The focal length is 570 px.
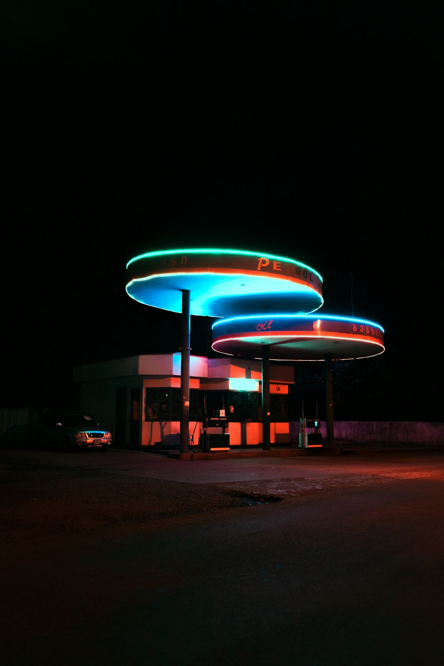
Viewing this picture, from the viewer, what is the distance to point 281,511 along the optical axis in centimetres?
984

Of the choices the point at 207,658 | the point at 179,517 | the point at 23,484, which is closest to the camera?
the point at 207,658

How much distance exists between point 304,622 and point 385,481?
10.5 m

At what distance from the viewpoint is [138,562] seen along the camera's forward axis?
632cm

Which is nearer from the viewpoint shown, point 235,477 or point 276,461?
point 235,477

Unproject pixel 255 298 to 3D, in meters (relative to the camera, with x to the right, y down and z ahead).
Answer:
(1.47, -1.51, 24.56)

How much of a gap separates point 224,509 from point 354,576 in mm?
4727

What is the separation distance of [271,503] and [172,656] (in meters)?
7.34

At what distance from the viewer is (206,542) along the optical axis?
737cm

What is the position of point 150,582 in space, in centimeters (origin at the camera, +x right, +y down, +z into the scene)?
(-70, 243, 555)

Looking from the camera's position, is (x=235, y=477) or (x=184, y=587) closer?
(x=184, y=587)

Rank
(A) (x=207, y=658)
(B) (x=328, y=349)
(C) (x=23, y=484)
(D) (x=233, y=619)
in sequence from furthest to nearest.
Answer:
(B) (x=328, y=349) → (C) (x=23, y=484) → (D) (x=233, y=619) → (A) (x=207, y=658)

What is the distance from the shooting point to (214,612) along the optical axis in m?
4.68

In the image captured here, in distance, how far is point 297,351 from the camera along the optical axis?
28562 mm

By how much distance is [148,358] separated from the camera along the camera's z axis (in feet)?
85.0

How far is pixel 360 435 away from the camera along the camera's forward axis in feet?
120

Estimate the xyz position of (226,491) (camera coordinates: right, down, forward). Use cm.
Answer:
(10, 342, 1224)

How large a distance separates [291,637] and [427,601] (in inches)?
58.8

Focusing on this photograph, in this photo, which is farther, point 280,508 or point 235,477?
point 235,477

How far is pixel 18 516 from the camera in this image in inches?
356

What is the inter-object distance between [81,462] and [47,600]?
47.5 feet

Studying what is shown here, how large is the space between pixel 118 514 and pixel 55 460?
35.9 feet

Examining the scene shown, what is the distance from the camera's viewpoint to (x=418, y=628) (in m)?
4.31
